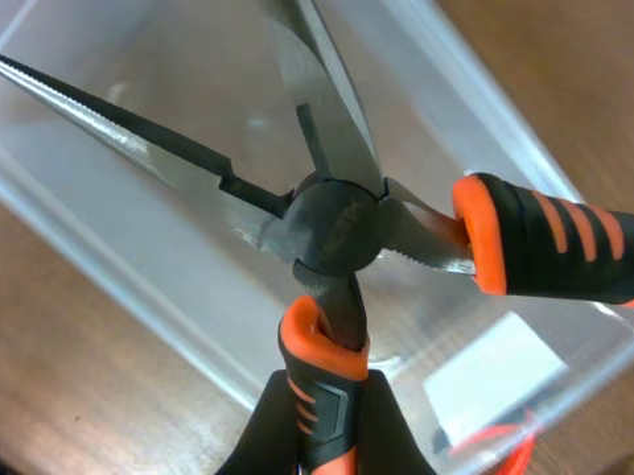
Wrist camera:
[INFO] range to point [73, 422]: 342 millimeters
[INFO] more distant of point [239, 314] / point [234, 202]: point [239, 314]
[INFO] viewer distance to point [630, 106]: 278 millimeters
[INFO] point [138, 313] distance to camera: 315 millimeters
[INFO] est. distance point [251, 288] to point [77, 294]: 127 millimeters
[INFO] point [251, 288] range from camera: 309 millimeters
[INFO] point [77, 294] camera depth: 311 millimeters
